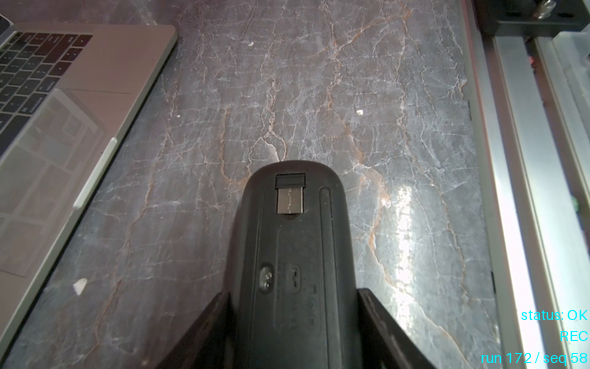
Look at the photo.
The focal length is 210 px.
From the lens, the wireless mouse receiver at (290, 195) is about 9.7cm away.
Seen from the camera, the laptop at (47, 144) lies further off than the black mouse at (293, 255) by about 8.0cm.
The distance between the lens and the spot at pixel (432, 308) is 10.7cm.
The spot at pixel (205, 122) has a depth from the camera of 16.8cm.
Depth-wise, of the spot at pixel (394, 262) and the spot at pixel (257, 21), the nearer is the spot at pixel (394, 262).
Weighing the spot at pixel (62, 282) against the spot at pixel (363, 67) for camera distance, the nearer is the spot at pixel (62, 282).
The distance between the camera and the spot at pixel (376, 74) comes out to 17.0cm.
